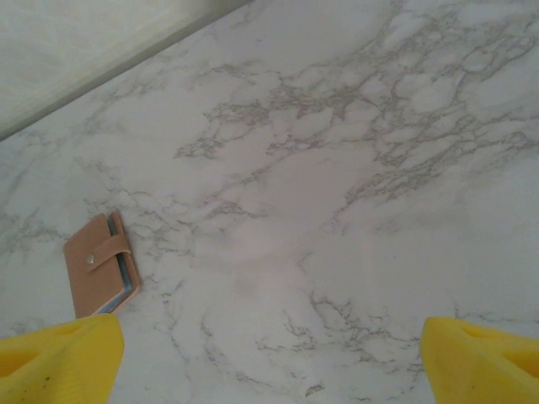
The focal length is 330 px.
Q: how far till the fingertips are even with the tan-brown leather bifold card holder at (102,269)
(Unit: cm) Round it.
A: 20 centimeters forward.
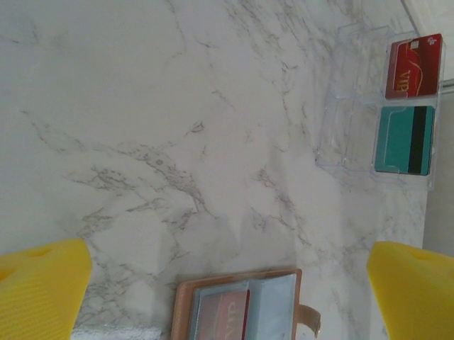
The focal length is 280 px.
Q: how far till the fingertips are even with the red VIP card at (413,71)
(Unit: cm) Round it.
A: 30 centimeters forward.
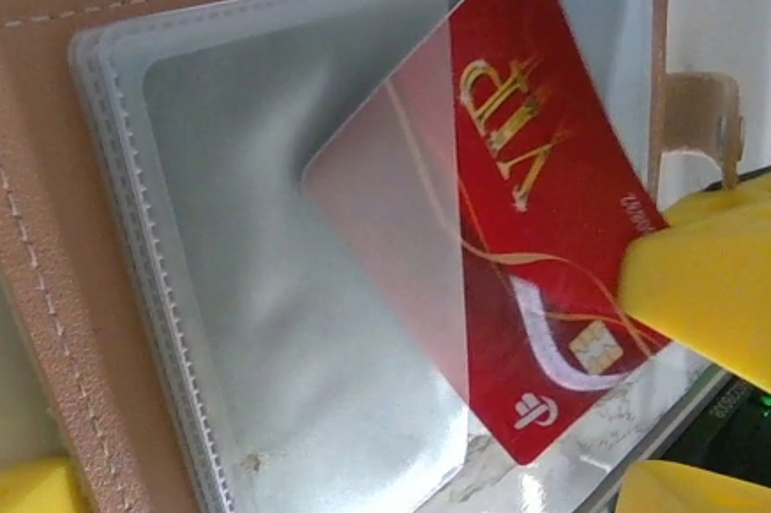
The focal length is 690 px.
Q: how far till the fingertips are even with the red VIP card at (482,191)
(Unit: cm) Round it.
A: 4 centimeters forward.
